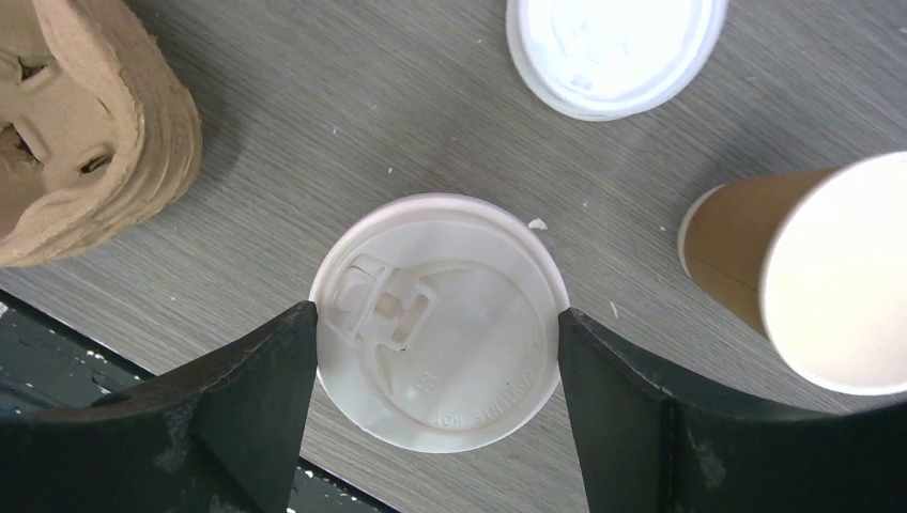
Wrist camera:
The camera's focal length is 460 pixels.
The left/right gap between the gripper fingers and the tan pulp cup tray located at column 77, row 154 measures 161 mm to the left.
Ignoring sideways offset, the tan pulp cup tray located at column 77, row 154 is ahead of the fingertips along the tool axis by 85 mm.
Measured at the fingertips, my distance to the white lid located at column 439, row 294 is 11 mm.
